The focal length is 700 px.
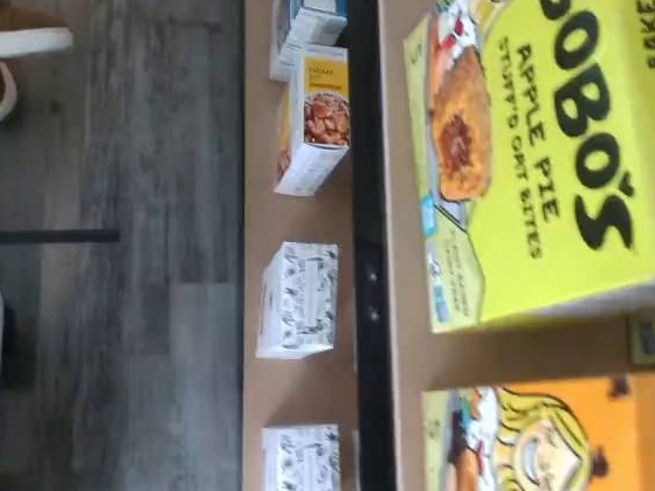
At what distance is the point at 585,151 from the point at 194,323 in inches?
33.67

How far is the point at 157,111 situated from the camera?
1.087 meters

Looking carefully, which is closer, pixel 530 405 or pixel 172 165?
pixel 530 405

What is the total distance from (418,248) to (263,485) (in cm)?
64.3

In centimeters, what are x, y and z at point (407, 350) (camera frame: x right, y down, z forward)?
(3.8, 4.9, 33.1)

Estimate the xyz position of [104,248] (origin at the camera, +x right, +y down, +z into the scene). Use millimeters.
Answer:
(-319, 4, 1020)

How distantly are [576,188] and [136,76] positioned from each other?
0.974 meters

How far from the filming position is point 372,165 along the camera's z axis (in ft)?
1.250

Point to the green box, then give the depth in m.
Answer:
[544, 150], 0.244 m

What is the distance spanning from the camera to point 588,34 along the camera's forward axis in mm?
222

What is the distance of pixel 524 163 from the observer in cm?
25.5

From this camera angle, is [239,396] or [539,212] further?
[239,396]

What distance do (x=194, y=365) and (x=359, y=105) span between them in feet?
2.247

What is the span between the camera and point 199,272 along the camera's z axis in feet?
3.413

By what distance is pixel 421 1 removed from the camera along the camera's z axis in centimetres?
38.4

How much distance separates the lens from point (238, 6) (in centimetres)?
115.9

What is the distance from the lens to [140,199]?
1.048 meters

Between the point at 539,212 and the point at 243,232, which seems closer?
the point at 539,212
